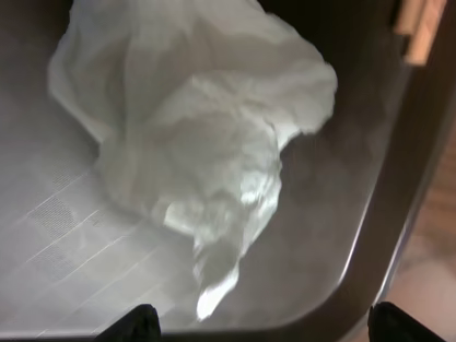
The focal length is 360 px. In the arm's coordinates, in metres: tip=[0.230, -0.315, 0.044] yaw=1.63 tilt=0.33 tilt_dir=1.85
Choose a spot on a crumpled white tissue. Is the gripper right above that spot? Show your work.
Crumpled white tissue: pixel (196, 120)
Going straight down, the gripper lands at: (222, 237)
Error right in the picture ≈ -0.010 m
Error up in the picture ≈ 0.051 m
Picture right, in the arm's axes = (cos(yaw), sin(yaw)) = (cos(1.63), sin(1.63)) = (-0.059, 0.998)
Picture up, in the arm's axes = (-sin(yaw), cos(yaw)) = (-0.998, -0.059)
Move = error right · picture right + error up · picture up = -0.010 · (-0.059, 0.998) + 0.051 · (-0.998, -0.059) = (-0.050, -0.013) m
Target = tip + move = (0.230, -0.315) + (-0.050, -0.013) = (0.180, -0.328) m
Distance to move = √((-0.050)² + (-0.013)²) = 0.052 m
Lined up (within 0.02 m)? 0.052 ≥ 0.02, so no
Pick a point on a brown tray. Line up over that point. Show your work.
Brown tray: pixel (351, 272)
Going straight down, the gripper lands at: (222, 237)
Error right in the picture ≈ 0.060 m
Error up in the picture ≈ -0.027 m
Picture right, in the arm's axes = (cos(yaw), sin(yaw)) = (cos(1.63), sin(1.63)) = (-0.059, 0.998)
Picture up, in the arm's axes = (-sin(yaw), cos(yaw)) = (-0.998, -0.059)
Move = error right · picture right + error up · picture up = 0.060 · (-0.059, 0.998) + (-0.027) · (-0.998, -0.059) = (0.023, 0.061) m
Target = tip + move = (0.230, -0.315) + (0.023, 0.061) = (0.253, -0.254) m
Distance to move = √(0.023² + 0.061²) = 0.065 m
Lined up to begin with (within 0.02 m)? 0.065 ≥ 0.02, so no
